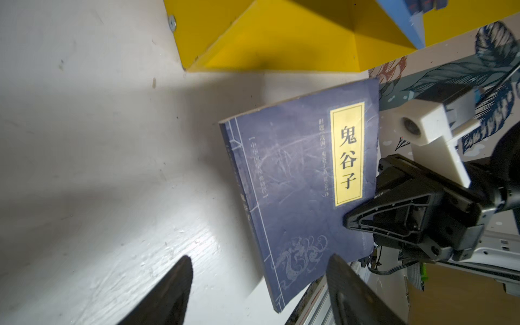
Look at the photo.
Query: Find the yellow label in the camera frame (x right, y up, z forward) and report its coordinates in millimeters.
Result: [74, 31, 152]
